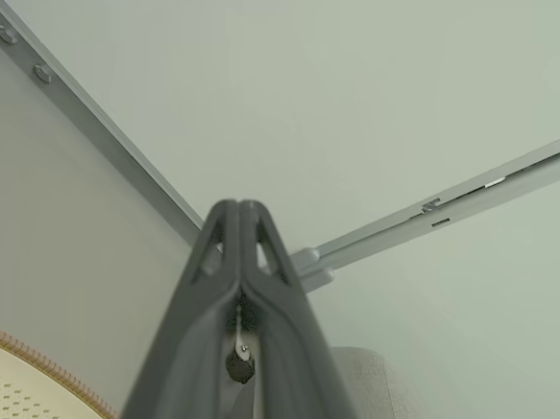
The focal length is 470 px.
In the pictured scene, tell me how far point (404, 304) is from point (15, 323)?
81.2cm

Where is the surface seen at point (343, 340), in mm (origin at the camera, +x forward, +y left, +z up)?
(1176, -151, -316)

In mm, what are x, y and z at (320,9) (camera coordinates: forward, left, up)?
(705, -61, 302)

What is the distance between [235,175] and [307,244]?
22.3 centimetres

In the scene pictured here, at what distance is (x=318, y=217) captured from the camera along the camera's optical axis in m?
0.948

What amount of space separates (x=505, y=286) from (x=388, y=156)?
0.431 meters

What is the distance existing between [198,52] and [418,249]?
0.589 m

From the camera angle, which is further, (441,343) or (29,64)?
(441,343)

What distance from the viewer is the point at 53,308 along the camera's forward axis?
2.078 ft

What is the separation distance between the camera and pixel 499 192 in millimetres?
914

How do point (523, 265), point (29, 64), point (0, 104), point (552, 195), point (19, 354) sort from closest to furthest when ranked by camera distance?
point (19, 354) < point (0, 104) < point (29, 64) < point (552, 195) < point (523, 265)

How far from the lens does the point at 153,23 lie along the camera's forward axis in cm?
70.9

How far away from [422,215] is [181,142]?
1.589ft

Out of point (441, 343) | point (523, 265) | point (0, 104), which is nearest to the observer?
point (0, 104)

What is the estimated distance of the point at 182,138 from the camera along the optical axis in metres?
0.834

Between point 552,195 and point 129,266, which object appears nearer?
point 129,266

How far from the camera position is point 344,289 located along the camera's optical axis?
107.2 cm

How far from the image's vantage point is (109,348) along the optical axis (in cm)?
69.5

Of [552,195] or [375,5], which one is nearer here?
[375,5]

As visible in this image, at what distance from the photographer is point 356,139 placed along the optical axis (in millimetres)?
842

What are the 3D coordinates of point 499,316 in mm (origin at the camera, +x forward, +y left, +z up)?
(1121, -489, -239)

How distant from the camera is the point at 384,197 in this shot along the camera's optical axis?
0.919 meters

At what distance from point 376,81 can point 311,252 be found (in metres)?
0.379
